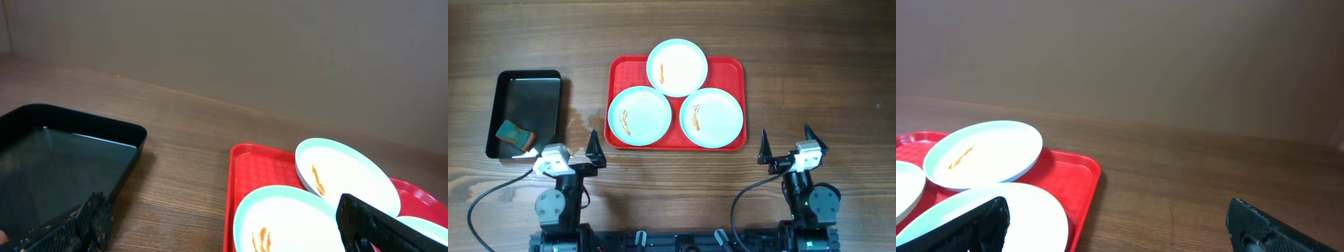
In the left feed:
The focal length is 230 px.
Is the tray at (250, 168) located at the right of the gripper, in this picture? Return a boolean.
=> true
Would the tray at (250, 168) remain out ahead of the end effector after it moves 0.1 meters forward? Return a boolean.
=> true
